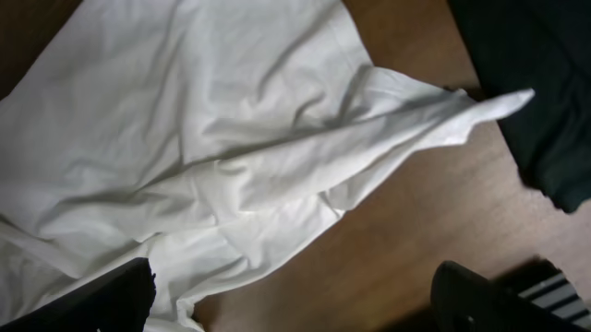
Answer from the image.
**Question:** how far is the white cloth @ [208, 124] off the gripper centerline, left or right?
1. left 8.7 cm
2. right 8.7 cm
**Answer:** 1. left 8.7 cm

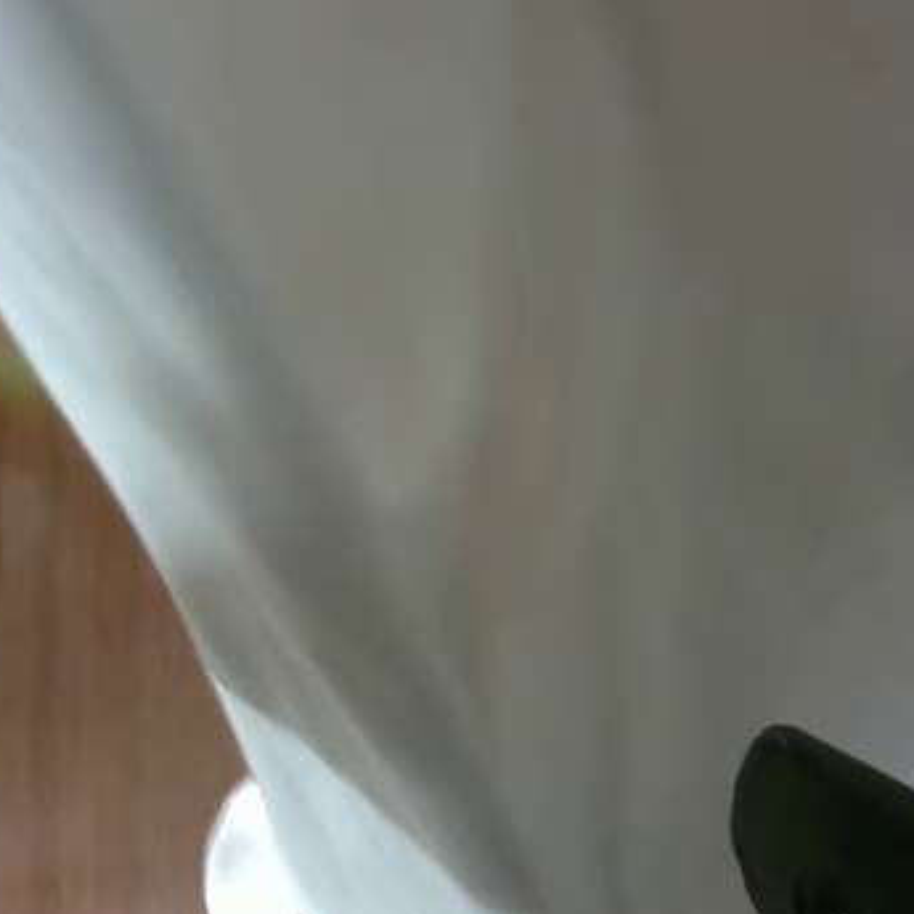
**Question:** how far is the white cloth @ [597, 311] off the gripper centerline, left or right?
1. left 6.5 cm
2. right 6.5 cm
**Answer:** 2. right 6.5 cm

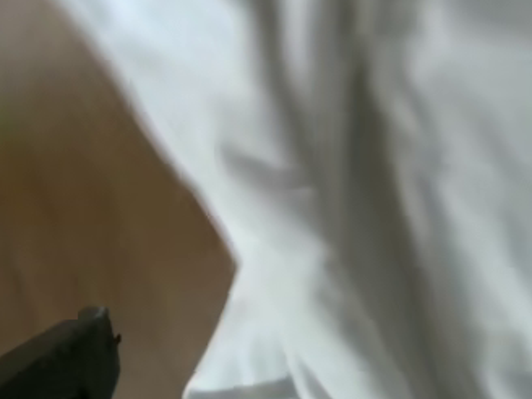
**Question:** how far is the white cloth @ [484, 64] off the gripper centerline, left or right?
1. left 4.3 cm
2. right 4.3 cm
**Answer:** 2. right 4.3 cm

